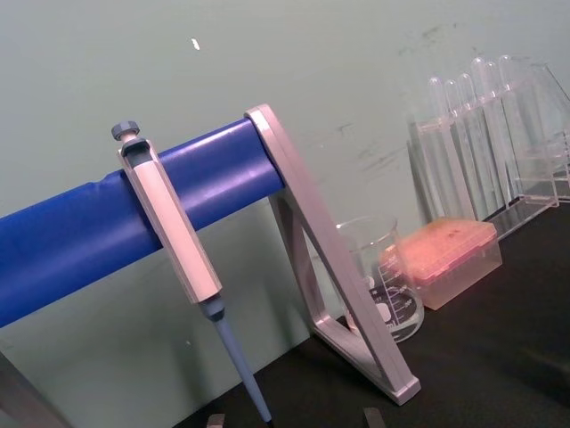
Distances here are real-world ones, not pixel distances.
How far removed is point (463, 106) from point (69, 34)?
51.2 cm

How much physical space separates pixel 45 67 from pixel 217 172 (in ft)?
0.776

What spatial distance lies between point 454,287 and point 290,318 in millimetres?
211

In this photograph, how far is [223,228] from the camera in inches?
16.99

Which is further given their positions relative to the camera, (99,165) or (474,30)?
(474,30)

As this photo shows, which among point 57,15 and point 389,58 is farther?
point 389,58

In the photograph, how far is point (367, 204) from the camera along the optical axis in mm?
506

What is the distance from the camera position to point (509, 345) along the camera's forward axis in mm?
324

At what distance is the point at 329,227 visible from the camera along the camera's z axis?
0.987ft

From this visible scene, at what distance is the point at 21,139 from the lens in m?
0.358

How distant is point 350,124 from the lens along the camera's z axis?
1.577ft

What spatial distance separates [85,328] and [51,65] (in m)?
0.286

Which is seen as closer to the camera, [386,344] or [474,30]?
[386,344]

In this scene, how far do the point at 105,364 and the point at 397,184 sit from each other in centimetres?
45.1

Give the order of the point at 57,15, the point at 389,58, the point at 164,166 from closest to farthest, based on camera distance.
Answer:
the point at 164,166 → the point at 57,15 → the point at 389,58

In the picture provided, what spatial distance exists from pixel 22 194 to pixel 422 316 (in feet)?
1.478

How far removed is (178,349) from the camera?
0.434 meters

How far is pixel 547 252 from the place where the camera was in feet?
1.376

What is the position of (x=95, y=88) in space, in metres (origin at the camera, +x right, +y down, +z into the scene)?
(-0.204, -0.128, 0.372)

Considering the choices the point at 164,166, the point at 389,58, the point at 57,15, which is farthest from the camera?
the point at 389,58

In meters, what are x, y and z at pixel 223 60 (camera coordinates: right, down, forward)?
(-0.075, -0.174, 0.411)

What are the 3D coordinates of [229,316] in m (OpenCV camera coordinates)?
(-0.073, 0.138, 0.448)

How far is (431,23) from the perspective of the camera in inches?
20.06
